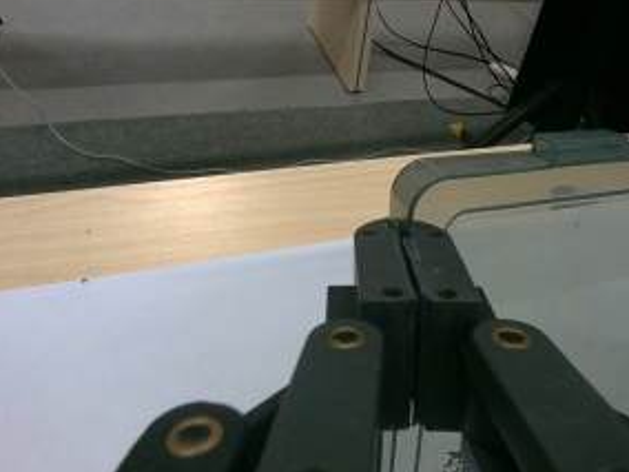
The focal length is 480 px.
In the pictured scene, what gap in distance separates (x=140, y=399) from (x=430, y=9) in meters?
2.438

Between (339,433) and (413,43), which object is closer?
(339,433)

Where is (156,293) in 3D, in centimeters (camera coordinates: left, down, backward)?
(8.3, 3.0, -26.2)

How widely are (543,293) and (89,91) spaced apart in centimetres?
167.6

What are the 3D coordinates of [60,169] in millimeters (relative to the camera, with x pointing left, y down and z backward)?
(658, -174, -1306)

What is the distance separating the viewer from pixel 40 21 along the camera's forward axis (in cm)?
185.9

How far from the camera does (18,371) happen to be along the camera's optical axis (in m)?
0.228

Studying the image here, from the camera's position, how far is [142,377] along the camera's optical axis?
0.754ft

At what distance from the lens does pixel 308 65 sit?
1.823 metres

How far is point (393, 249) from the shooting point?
0.318 ft

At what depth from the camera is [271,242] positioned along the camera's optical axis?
1.051 ft

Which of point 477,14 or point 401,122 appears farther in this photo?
point 477,14

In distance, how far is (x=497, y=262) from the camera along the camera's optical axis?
147 mm

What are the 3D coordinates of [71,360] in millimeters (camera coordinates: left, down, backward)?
(112, 58, -234)

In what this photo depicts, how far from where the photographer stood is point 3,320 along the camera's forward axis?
0.807 feet

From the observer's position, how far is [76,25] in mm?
1860

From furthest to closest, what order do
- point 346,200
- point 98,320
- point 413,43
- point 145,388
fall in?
point 413,43 → point 346,200 → point 98,320 → point 145,388

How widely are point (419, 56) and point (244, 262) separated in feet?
6.192

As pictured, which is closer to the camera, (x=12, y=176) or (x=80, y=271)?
(x=80, y=271)

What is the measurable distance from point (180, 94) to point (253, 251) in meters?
1.426

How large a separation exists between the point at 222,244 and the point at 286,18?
202.2 cm

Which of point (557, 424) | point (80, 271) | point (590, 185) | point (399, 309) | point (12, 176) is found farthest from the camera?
point (12, 176)

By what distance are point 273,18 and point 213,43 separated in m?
0.360
